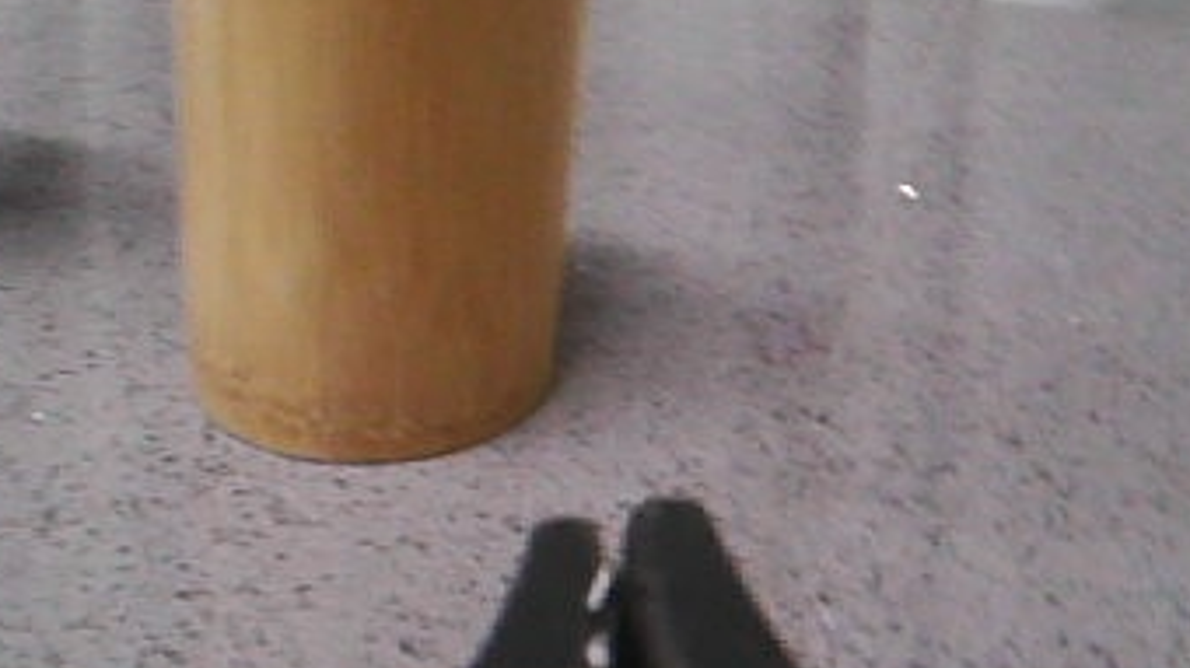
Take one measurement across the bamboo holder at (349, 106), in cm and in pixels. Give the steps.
Real size ≈ 7.6 cm
Endpoints: (180, 106), (572, 106)
Size in the image = 572 − 180 = 392 px
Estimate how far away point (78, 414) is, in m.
0.357
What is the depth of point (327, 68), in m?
0.312
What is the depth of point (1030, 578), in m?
0.329
